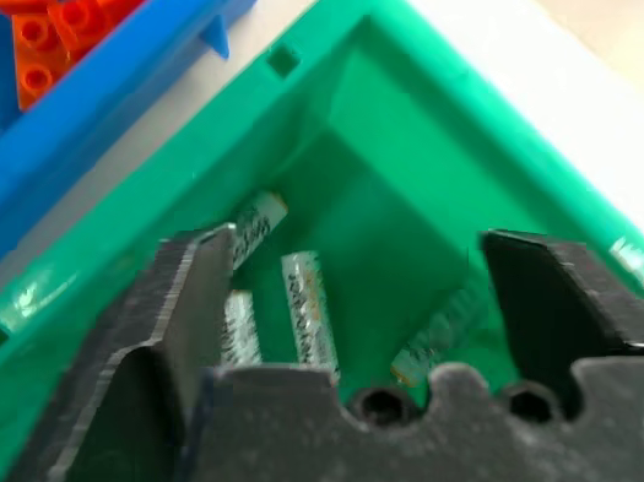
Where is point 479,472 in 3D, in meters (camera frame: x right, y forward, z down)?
(0.015, 0.048, 0.023)

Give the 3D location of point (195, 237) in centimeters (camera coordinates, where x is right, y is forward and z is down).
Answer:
(-2.2, 8.3, -0.1)

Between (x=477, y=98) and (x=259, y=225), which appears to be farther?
(x=259, y=225)

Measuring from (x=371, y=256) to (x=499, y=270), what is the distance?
101 millimetres

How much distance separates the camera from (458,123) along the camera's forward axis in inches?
5.03

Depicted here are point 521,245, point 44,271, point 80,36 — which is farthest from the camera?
point 80,36

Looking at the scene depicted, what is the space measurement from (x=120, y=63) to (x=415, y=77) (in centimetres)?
8.1

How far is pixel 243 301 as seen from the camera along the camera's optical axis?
17.7 centimetres

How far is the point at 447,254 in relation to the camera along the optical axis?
0.202m

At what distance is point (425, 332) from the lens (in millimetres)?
194

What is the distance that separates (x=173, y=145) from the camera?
11.8cm

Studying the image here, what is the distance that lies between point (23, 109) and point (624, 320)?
200mm

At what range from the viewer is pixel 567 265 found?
0.074m

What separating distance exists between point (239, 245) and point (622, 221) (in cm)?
12.8

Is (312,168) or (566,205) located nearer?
(566,205)

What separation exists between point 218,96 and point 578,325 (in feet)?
0.308

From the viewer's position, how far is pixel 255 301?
192mm

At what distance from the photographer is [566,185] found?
0.398 feet

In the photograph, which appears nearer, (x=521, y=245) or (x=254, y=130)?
(x=521, y=245)

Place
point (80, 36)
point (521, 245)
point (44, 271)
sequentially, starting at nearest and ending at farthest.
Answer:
point (521, 245)
point (44, 271)
point (80, 36)

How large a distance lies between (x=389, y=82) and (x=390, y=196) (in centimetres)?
7.0

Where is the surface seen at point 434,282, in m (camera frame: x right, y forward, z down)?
(0.047, 0.200, 0.017)

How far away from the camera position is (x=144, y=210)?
0.115 m
